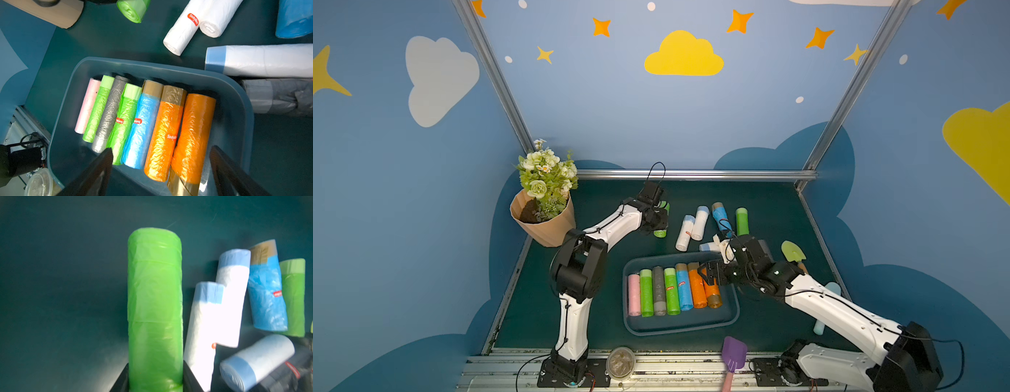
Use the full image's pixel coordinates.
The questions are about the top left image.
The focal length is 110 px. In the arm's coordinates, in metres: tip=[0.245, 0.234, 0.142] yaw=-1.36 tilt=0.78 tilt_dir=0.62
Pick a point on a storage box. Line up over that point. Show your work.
Storage box: pixel (245, 105)
Where the gripper would land: (180, 140)
Offset right in the picture ≈ 0.082 m
Offset up in the picture ≈ 0.045 m
Picture right, in the arm's axes = (cos(yaw), sin(yaw)) = (cos(-1.36), sin(-1.36)) = (0.209, -0.978)
Picture up, in the arm's axes = (-sin(yaw), cos(yaw)) = (0.978, 0.209)
Move = offset right * picture right + offset up * picture up = 0.082 * (0.209, -0.978) + 0.045 * (0.978, 0.209) = (0.061, -0.071) m
Target = tip + move = (0.245, 0.234) + (0.061, -0.071) = (0.306, 0.163) m
Distance to move = sqrt(0.061^2 + (-0.071)^2) = 0.094 m
Lined up before moving (within 0.02 m)? 0.094 >= 0.02, so no
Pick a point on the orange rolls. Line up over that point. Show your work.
Orange rolls: pixel (193, 132)
Where the gripper would land: (180, 140)
Offset right in the picture ≈ 0.021 m
Offset up in the picture ≈ 0.013 m
Picture right, in the arm's axes = (cos(yaw), sin(yaw)) = (cos(-1.36), sin(-1.36)) = (0.209, -0.978)
Picture up, in the arm's axes = (-sin(yaw), cos(yaw)) = (0.978, 0.209)
Move = offset right * picture right + offset up * picture up = 0.021 * (0.209, -0.978) + 0.013 * (0.978, 0.209) = (0.017, -0.018) m
Target = tip + move = (0.245, 0.234) + (0.017, -0.018) = (0.262, 0.216) m
Distance to move = sqrt(0.017^2 + (-0.018)^2) = 0.025 m
Lined up before moving (within 0.02 m)? 0.025 >= 0.02, so no
